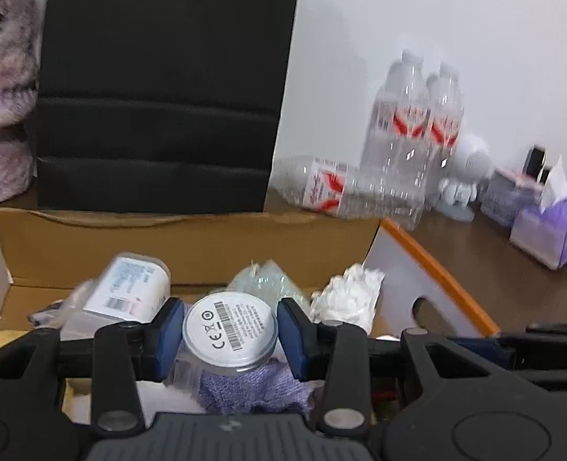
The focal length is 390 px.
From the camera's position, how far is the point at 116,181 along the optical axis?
374 millimetres

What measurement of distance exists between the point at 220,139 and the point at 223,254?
5.61 inches

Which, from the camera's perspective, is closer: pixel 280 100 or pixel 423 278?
pixel 423 278

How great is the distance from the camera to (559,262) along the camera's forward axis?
462mm

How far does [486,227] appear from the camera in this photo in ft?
1.893

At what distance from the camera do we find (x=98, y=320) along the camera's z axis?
17.4cm

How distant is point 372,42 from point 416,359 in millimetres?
508

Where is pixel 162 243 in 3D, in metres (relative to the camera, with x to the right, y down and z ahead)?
(-0.090, 0.010, 0.282)

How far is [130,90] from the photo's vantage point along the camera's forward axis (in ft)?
1.119

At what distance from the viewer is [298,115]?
0.520 metres

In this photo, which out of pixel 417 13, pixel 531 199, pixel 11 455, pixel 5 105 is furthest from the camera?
pixel 531 199

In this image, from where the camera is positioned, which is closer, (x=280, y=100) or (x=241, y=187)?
(x=280, y=100)

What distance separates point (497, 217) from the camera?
0.612 meters

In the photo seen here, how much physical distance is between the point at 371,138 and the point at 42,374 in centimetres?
54.3

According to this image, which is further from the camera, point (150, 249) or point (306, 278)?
point (306, 278)

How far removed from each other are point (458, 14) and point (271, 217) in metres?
0.472

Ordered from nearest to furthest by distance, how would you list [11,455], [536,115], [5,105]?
1. [11,455]
2. [5,105]
3. [536,115]

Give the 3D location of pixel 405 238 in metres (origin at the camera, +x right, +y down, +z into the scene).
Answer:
(0.101, 0.007, 0.309)

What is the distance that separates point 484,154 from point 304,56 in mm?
315

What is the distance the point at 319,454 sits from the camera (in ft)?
0.175

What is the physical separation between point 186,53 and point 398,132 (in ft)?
1.002

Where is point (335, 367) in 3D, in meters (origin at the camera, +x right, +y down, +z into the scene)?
(0.012, 0.031, 0.083)

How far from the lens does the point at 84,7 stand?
288 millimetres
